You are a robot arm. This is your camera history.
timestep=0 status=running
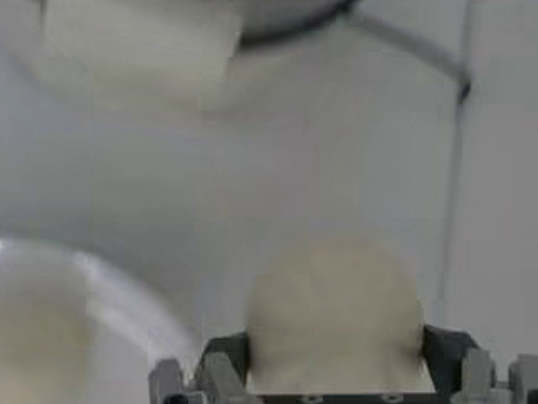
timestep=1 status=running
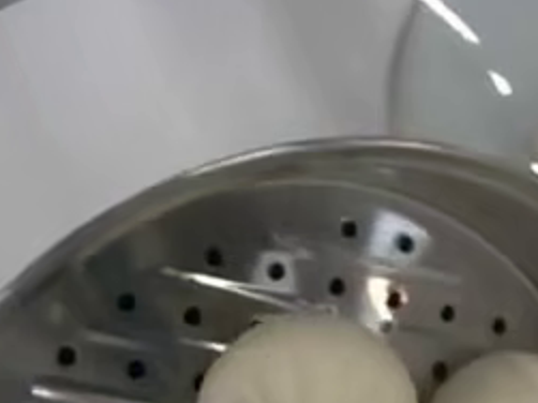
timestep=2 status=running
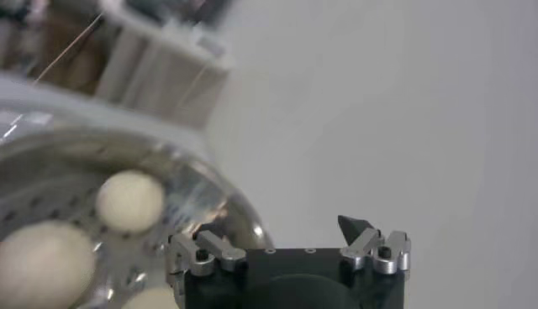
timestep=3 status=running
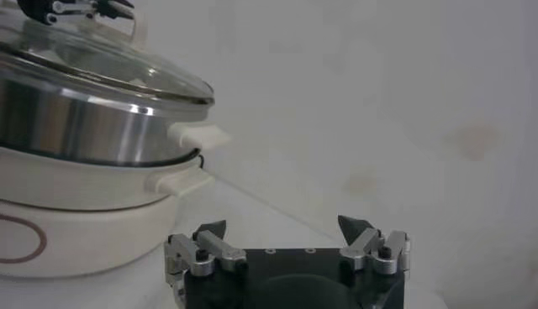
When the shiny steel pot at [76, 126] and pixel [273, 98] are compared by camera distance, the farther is pixel [273, 98].
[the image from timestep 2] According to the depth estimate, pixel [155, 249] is 14 in from the camera.
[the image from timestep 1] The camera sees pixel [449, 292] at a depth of 11 in.
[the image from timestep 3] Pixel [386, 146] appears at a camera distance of 22 in.
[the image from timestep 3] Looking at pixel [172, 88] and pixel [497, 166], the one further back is pixel [497, 166].
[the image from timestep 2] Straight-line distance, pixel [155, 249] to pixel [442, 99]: 19 in.
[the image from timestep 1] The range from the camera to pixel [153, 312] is 10 in.
